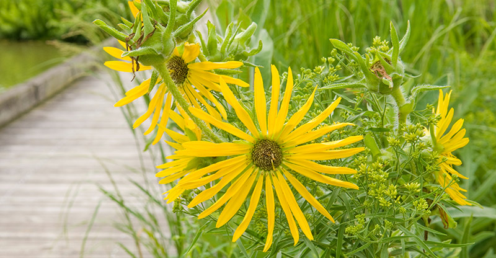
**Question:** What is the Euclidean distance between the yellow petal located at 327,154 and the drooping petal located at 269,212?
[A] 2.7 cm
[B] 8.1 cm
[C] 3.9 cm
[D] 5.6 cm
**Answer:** [C] 3.9 cm

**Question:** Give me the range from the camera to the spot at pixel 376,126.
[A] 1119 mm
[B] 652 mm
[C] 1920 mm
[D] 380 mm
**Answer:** [D] 380 mm

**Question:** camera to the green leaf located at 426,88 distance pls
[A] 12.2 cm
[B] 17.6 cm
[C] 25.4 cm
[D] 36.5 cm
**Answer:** [D] 36.5 cm

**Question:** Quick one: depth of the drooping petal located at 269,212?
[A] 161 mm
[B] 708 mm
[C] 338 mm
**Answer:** [C] 338 mm

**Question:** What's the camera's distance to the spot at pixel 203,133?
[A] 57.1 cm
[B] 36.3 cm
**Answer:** [B] 36.3 cm

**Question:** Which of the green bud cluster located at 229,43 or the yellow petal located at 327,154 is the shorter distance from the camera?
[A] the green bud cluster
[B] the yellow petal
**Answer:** [B] the yellow petal

